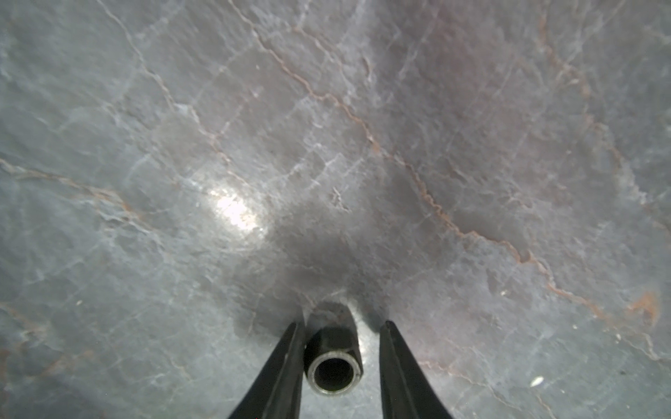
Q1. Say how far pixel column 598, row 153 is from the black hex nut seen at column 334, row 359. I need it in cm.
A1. They're about 12.8 centimetres apart.

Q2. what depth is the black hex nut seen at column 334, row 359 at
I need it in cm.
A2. Somewhere near 9.7 centimetres.

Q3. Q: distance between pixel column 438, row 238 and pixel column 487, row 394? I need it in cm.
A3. Around 8.3 centimetres, point to point.

